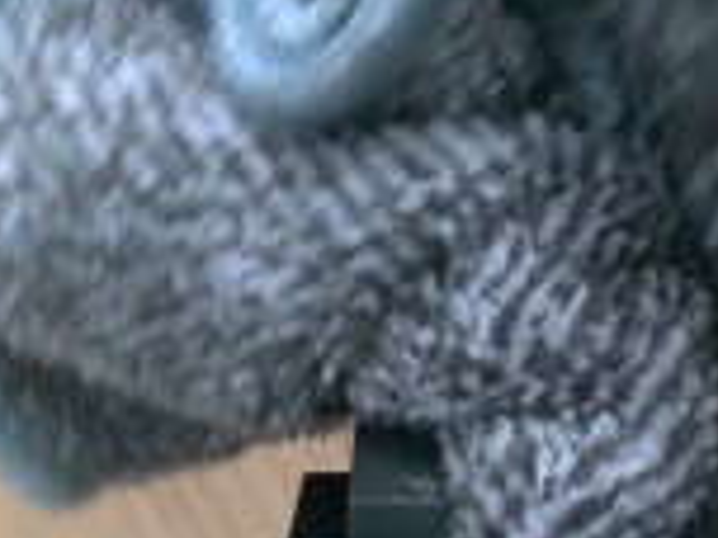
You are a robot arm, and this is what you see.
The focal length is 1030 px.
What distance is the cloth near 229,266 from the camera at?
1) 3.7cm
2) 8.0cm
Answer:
2)
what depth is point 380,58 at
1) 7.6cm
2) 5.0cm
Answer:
1)
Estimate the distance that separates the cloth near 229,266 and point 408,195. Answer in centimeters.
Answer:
1.5cm.
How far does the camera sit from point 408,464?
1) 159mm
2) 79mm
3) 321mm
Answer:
2)
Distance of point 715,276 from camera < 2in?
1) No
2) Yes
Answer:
1)
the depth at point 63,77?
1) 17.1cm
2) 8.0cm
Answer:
2)
